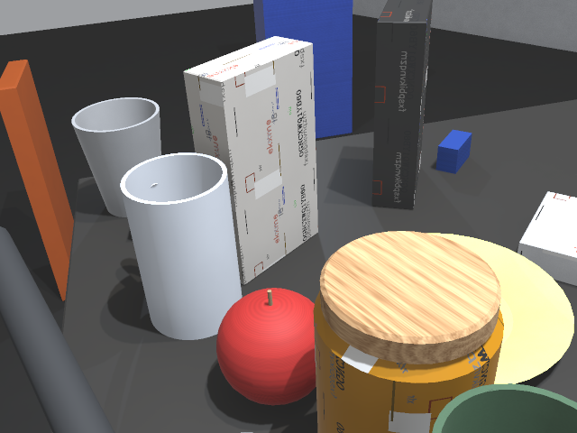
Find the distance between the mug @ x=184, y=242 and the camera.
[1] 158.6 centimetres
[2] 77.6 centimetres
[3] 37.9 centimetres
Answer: [3] 37.9 centimetres
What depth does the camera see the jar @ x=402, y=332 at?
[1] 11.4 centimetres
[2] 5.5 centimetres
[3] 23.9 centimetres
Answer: [3] 23.9 centimetres
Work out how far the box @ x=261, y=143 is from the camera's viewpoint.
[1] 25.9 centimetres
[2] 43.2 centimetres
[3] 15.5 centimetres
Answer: [2] 43.2 centimetres
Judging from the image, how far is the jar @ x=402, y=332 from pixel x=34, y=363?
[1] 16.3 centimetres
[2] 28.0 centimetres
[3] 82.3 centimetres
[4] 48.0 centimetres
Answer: [1] 16.3 centimetres
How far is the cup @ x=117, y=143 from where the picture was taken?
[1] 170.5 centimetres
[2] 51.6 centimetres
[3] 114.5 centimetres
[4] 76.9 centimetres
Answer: [2] 51.6 centimetres
